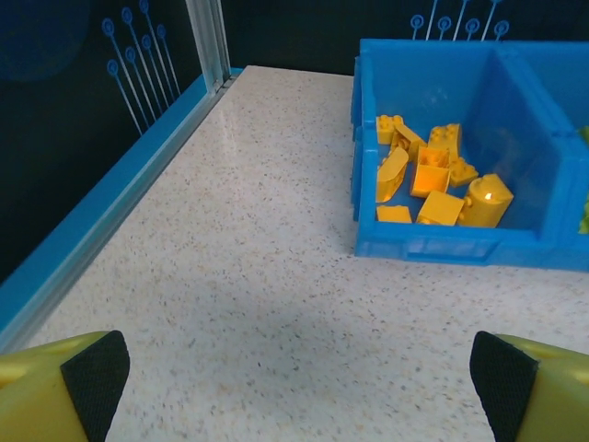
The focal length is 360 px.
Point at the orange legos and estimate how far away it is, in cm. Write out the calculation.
Position in the image: (433, 180)
Edge pixels: (414, 170), (449, 177)
Size in pixels = √((449 - 414)² + (177 - 170)²) = 36 px
Actual size ≈ 3.5 cm
Depth = focal length · actual size / size in pixels = 360 · 3.5 / 36 = 35.0 cm
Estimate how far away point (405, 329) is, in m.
0.29
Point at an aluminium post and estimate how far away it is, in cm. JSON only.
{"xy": [207, 41], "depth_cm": 58.6}
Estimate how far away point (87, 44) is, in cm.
39.0
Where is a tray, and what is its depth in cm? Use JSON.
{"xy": [442, 241], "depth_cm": 28.4}
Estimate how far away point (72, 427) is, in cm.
7.3
